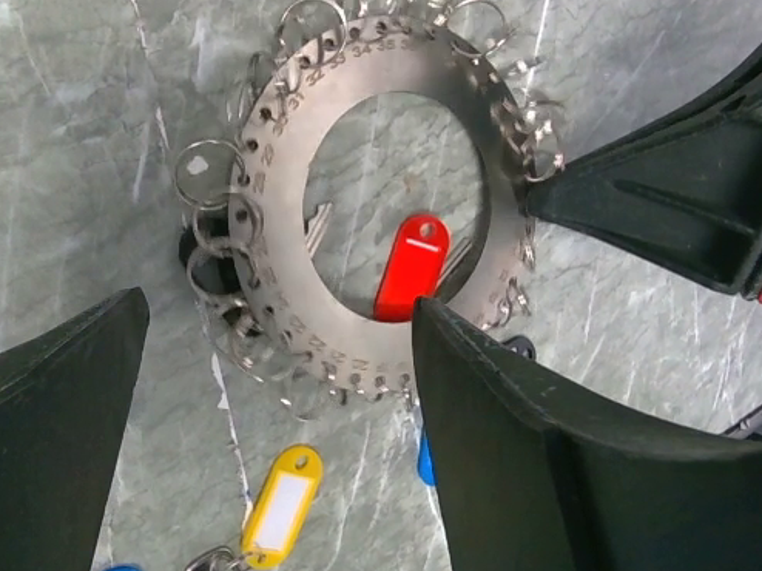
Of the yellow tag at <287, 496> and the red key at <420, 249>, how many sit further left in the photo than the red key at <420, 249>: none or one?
one
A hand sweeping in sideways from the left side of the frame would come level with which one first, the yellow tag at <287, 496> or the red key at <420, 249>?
the yellow tag
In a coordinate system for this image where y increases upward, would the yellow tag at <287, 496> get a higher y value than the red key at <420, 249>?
no
